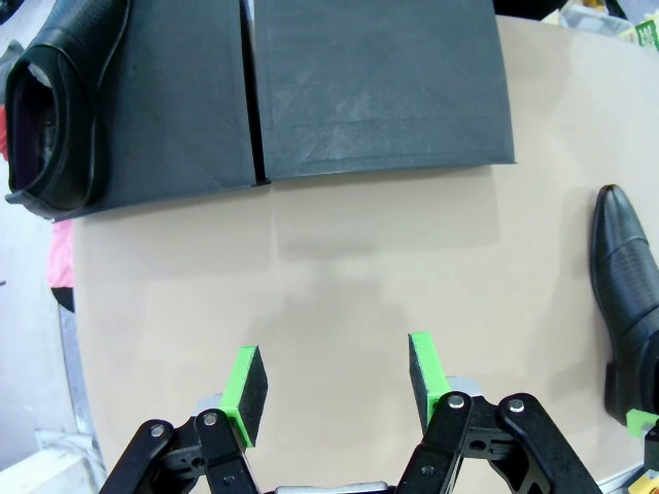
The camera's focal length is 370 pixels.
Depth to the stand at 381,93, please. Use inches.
11.1
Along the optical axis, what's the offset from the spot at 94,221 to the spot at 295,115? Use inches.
-2.8
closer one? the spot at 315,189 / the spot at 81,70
spot at 81,70
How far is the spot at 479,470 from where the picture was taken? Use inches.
13.0
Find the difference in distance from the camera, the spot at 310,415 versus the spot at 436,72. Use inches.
2.4
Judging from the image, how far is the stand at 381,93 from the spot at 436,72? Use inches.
2.0
